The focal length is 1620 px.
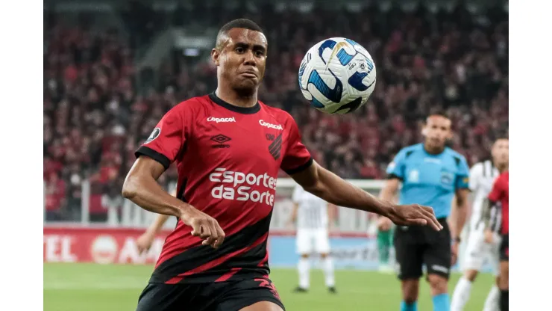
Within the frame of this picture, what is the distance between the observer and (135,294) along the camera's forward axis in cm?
2472

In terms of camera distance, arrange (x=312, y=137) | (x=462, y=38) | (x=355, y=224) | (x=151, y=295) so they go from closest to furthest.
(x=151, y=295) < (x=355, y=224) < (x=312, y=137) < (x=462, y=38)

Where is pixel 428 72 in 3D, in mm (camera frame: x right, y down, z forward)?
(5105, -2759, 54250)

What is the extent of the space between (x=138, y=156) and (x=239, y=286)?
2.82ft

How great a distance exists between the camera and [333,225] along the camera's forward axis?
35219mm

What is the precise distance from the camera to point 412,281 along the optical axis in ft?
53.0

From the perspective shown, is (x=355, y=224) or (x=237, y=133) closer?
(x=237, y=133)

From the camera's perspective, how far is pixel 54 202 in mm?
38937

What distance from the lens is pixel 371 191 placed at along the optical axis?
119 feet

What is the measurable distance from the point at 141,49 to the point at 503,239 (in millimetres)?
44140

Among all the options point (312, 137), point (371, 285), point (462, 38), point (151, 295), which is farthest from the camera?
point (462, 38)

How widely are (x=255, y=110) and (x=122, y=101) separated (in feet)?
145

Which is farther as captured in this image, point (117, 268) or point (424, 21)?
point (424, 21)

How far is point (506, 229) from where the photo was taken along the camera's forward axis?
1566 centimetres

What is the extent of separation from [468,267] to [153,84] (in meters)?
39.3

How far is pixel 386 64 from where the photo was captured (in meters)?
55.1

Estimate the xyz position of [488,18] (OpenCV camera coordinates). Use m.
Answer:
(7.61, -4.89, 57.94)

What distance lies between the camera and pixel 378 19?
2338 inches

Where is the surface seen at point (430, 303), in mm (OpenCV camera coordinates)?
(2178, 2073, 22812)

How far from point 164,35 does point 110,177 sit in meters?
19.5

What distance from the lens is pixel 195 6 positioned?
60781mm

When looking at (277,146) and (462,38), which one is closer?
(277,146)

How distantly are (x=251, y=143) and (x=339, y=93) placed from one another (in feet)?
3.19
